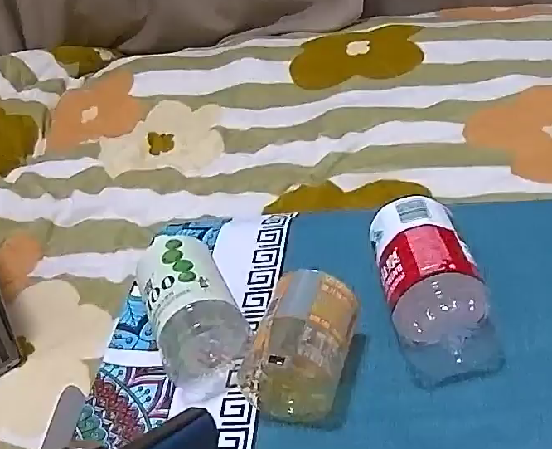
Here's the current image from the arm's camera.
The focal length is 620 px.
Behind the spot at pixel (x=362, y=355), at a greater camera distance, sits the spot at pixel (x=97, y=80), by 0.94 m.
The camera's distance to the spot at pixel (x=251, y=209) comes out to 0.87 m.
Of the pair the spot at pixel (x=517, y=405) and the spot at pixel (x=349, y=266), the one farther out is the spot at pixel (x=349, y=266).
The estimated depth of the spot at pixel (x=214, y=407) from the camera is 0.38 m.
